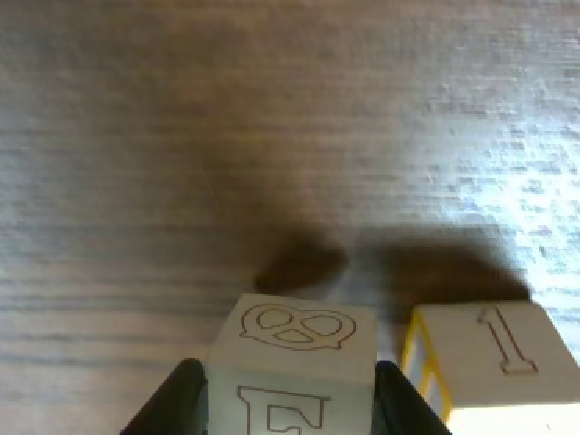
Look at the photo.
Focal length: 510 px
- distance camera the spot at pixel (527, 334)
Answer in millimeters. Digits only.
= 116
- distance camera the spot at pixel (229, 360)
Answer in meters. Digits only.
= 0.085
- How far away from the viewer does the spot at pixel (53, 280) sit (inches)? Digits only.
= 4.5
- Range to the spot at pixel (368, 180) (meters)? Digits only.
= 0.104
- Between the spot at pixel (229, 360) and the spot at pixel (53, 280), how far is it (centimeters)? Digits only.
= 5.4
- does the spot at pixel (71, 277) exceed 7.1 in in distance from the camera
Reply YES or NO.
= NO
